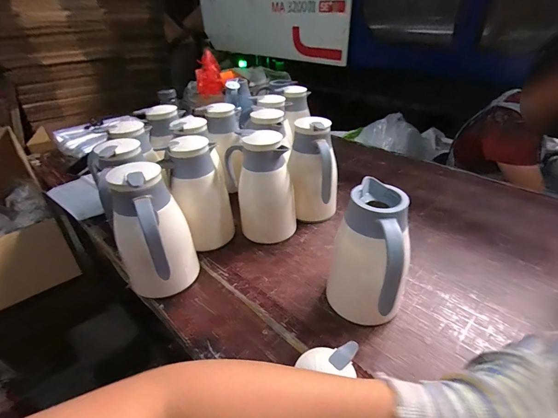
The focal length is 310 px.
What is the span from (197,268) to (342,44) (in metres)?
1.760

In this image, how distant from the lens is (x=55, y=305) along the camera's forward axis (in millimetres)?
1021

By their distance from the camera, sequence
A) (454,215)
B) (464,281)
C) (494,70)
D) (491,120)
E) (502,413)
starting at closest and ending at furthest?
(502,413) → (464,281) → (454,215) → (491,120) → (494,70)

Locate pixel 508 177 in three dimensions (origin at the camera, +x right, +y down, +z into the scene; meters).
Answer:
(0.877, -0.122, 1.176)

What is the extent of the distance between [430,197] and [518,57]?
3.687ft

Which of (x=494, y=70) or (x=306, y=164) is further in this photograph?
(x=494, y=70)

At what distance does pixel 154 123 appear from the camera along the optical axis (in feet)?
2.714

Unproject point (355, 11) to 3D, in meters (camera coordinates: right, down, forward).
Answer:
(0.430, -1.113, 1.738)

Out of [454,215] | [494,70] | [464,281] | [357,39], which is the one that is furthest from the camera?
[357,39]

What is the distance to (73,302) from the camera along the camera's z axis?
1.049 m

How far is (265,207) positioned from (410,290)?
0.346 metres

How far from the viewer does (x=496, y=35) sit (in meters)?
1.503

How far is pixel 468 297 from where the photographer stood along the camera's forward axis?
60.4 cm

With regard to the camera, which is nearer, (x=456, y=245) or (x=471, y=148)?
(x=456, y=245)

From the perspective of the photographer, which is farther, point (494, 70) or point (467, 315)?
point (494, 70)

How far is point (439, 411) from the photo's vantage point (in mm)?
212

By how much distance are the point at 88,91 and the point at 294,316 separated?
8.225 ft

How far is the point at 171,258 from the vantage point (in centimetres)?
62.0

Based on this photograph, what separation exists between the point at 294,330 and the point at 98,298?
2.831 ft

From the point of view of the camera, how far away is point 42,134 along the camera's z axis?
206.7 centimetres

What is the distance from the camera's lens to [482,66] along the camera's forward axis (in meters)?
1.599

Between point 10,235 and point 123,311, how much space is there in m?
0.446

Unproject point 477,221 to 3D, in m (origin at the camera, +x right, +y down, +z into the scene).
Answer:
(0.540, 0.034, 0.837)
